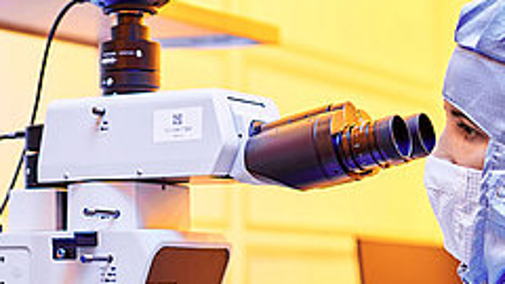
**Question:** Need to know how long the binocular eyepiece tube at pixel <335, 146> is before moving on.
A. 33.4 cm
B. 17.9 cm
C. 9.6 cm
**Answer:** B. 17.9 cm

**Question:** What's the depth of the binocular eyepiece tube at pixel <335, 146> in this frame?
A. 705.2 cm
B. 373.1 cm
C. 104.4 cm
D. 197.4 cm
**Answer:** D. 197.4 cm

